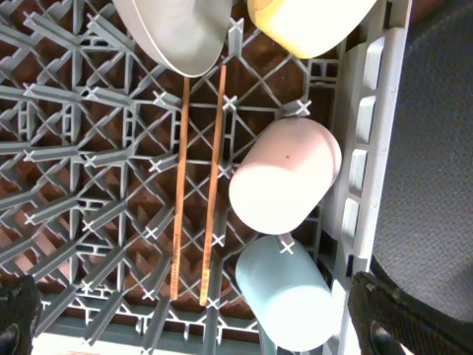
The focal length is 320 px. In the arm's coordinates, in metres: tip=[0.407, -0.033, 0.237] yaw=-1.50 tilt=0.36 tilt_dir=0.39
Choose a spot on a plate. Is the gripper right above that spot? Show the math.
Plate: at (175, 35)
Where the gripper would land: (222, 186)
Error right in the picture ≈ -0.032 m
Error up in the picture ≈ 0.120 m
Picture right, in the arm's axes = (cos(yaw), sin(yaw)) = (cos(-1.50), sin(-1.50)) = (0.071, -0.997)
Picture up, in the arm's axes = (-sin(yaw), cos(yaw)) = (0.997, 0.071)
Move = error right · picture right + error up · picture up = -0.032 · (0.071, -0.997) + 0.120 · (0.997, 0.071) = (0.117, 0.040) m
New position = tip + move = (0.407, -0.033) + (0.117, 0.040) = (0.524, 0.007) m
Length of the move = √(0.117² + 0.040²) = 0.124 m
Lined up (within 0.02 m)? 0.124 ≥ 0.02, so no
